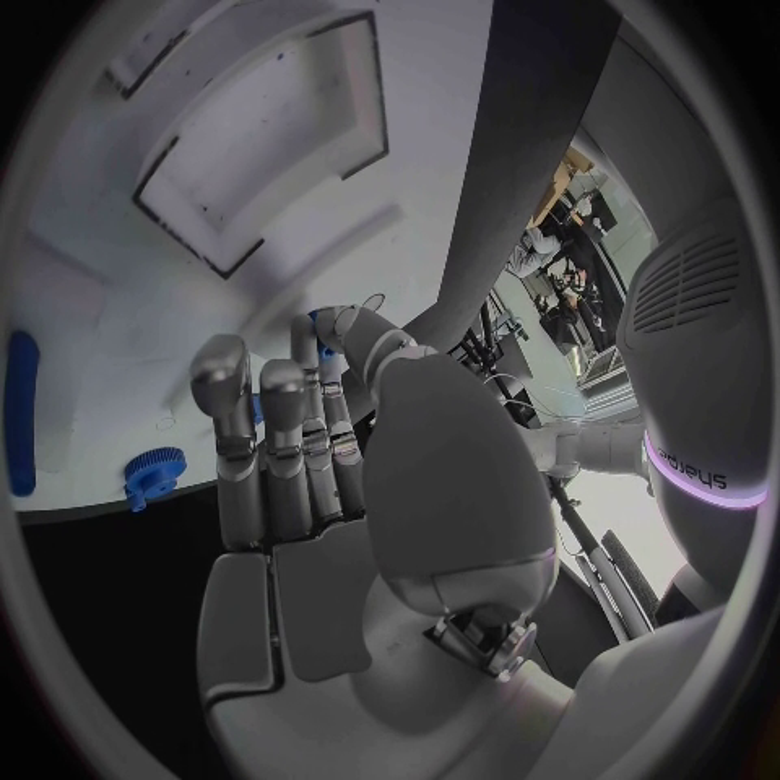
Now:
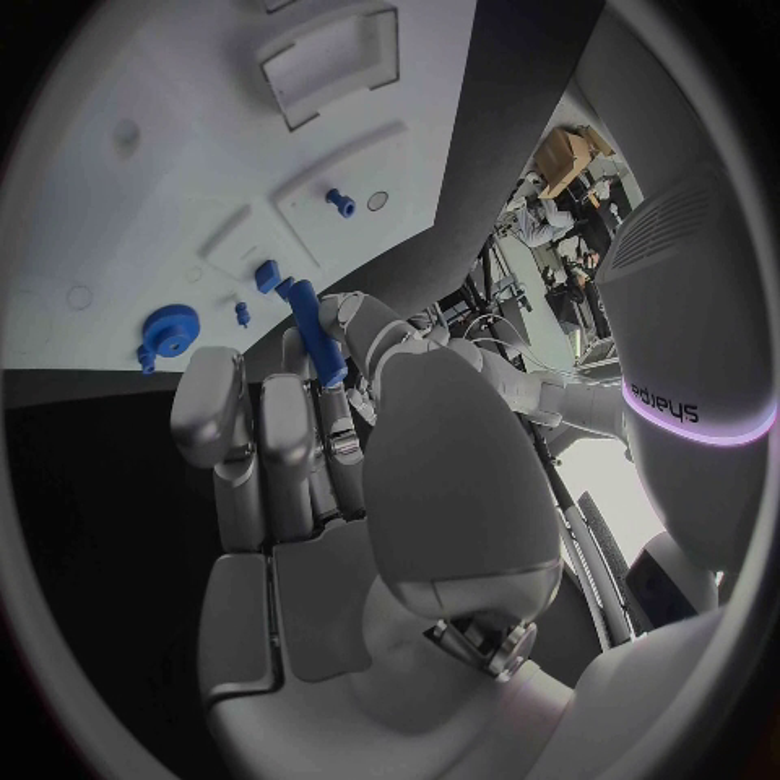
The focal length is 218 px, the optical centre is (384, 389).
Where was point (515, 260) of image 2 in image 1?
[509, 297]
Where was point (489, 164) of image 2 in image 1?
[495, 228]
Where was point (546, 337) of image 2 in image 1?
[546, 362]
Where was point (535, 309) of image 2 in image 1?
[532, 337]
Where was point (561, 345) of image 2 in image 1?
[561, 367]
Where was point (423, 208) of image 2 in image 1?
[425, 290]
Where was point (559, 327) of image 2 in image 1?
[557, 349]
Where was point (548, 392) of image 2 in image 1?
[564, 444]
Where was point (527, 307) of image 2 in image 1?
[524, 337]
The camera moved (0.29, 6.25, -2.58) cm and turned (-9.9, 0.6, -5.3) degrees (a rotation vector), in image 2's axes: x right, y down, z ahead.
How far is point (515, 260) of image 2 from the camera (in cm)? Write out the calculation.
In image 1: (509, 297)
Lens distortion: too large to triangulate
Estimated depth ≈ 250.3 cm
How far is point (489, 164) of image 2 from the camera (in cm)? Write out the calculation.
In image 1: (495, 228)
Lens distortion: too large to triangulate
Estimated depth ≈ 19.8 cm
